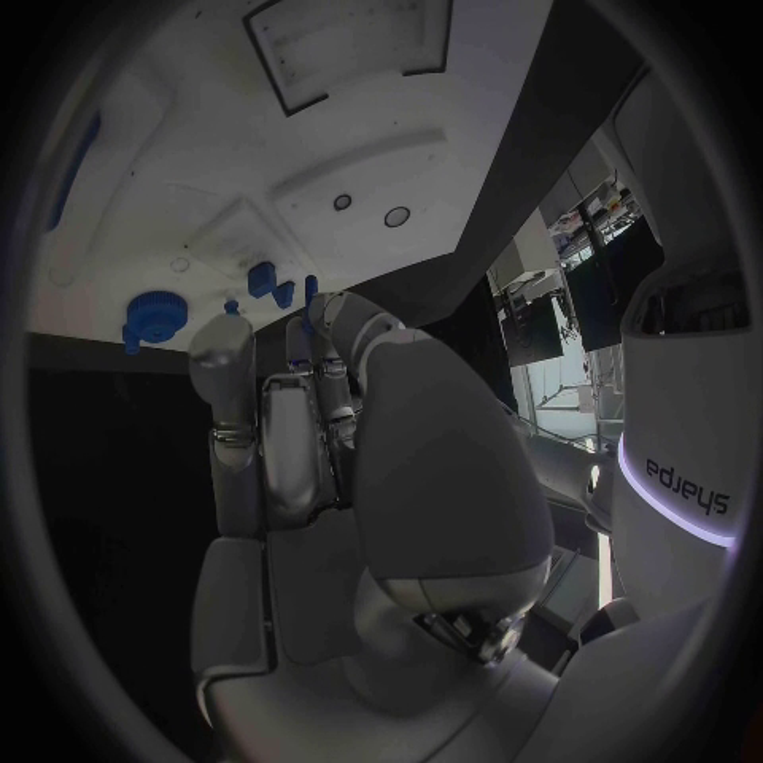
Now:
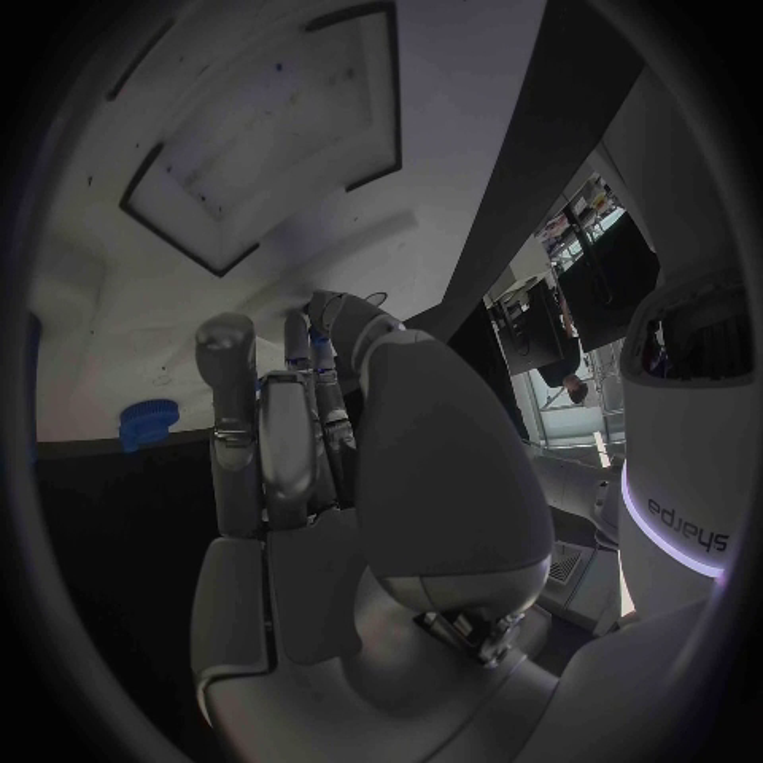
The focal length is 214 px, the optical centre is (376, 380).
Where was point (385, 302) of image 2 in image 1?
[406, 224]
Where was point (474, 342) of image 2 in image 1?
[477, 327]
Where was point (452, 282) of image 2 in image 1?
[467, 229]
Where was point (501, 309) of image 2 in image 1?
[507, 299]
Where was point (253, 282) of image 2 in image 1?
[297, 158]
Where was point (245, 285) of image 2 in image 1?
[289, 160]
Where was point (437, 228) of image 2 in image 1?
[461, 156]
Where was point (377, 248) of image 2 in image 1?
[409, 156]
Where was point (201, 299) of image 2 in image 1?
[245, 163]
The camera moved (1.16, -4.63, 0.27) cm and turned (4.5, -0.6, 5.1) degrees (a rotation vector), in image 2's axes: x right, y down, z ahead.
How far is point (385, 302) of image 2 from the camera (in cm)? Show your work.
Same point in image 1: (406, 224)
Lens distortion: too large to triangulate
Depth ≈ 18.0 cm
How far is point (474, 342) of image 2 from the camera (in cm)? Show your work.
Same point in image 1: (477, 327)
Lens distortion: too large to triangulate
Depth ≈ 155.4 cm
